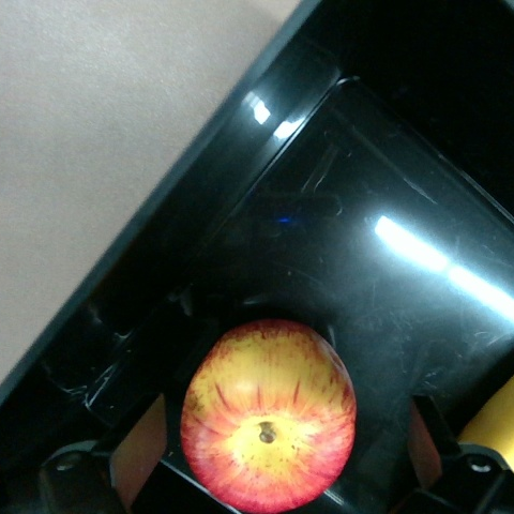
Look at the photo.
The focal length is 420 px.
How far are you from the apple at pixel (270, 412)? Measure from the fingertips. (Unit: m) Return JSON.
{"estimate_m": 0.016}
